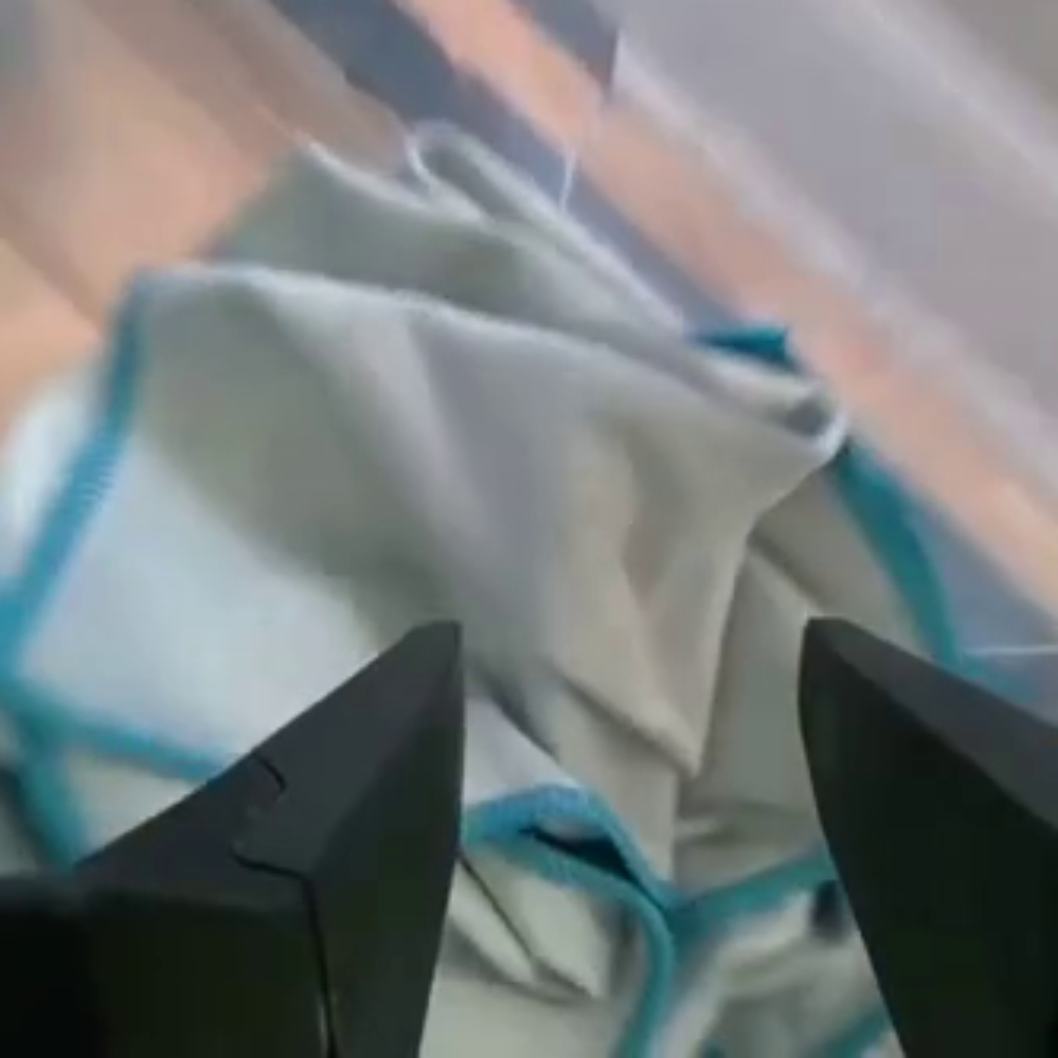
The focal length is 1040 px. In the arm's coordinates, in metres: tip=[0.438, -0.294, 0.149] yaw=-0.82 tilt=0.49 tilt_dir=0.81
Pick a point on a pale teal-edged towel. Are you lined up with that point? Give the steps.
Pale teal-edged towel: at (468, 551)
Where the gripper would land: (624, 654)
Gap right in the picture ≈ -0.024 m
Gap up in the picture ≈ 0.015 m
Picture right, in the arm's axes = (cos(yaw), sin(yaw)) = (cos(-0.82), sin(-0.82)) = (0.682, -0.731)
Picture up, in the arm's axes = (-sin(yaw), cos(yaw)) = (0.731, 0.682)
Move = gap right × picture right + gap up × picture up = -0.024 × (0.682, -0.731) + 0.015 × (0.731, 0.682) = (-0.005, 0.028) m
New position = tip + move = (0.438, -0.294) + (-0.005, 0.028) = (0.433, -0.266) m
Distance to move = √((-0.005)² + 0.028²) = 0.028 m
Lined up (within 0.02 m)? 0.028 ≥ 0.02, so no
